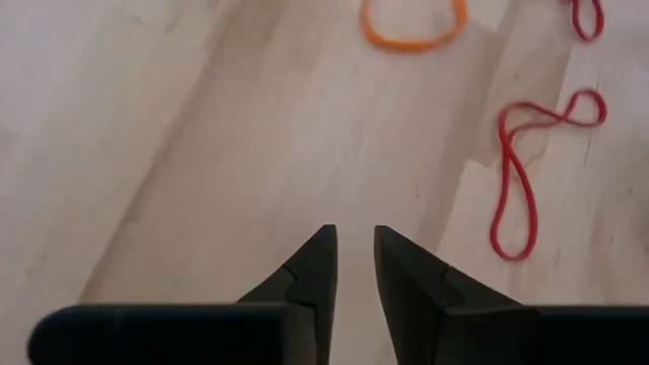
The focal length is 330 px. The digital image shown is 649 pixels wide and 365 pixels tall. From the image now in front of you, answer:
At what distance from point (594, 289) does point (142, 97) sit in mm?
256

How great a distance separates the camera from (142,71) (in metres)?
0.141

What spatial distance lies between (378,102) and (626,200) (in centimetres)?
16.9

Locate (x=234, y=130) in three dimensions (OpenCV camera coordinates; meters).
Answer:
(-0.042, -0.025, 0.147)

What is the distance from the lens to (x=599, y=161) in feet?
0.650

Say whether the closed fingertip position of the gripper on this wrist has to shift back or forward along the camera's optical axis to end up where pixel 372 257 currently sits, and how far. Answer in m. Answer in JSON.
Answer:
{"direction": "forward", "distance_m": 0.047}

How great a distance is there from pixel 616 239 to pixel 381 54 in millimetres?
178

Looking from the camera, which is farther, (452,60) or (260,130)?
(452,60)

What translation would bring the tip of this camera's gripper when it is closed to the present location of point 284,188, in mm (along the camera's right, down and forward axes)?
(-30, -18, 40)

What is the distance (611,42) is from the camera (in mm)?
213

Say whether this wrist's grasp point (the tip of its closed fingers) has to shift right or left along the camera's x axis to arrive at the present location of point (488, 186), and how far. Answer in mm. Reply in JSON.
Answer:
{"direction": "right", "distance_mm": 77}

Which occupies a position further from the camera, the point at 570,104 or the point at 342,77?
the point at 570,104

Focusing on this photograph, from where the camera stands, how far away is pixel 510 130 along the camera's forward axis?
0.185 m

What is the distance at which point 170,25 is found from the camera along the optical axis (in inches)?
5.75

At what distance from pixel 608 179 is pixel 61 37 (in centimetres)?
29.5

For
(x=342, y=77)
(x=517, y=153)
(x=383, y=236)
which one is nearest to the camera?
(x=383, y=236)

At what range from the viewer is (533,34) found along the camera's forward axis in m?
0.197

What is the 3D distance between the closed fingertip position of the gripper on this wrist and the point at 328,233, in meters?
0.016

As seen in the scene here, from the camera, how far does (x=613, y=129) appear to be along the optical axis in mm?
204

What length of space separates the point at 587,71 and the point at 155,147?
0.252m

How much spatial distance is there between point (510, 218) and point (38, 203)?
0.218 metres

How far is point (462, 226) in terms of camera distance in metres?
0.170

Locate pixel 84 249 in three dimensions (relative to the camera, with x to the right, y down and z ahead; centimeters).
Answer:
(-9.5, 2.5, 12.8)

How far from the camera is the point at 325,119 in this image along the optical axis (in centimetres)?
15.9

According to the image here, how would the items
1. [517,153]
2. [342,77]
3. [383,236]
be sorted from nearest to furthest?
[383,236], [342,77], [517,153]

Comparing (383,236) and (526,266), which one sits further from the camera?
(526,266)

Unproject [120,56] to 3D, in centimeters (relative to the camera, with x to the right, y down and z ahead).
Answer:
(-8.9, -5.5, 13.9)
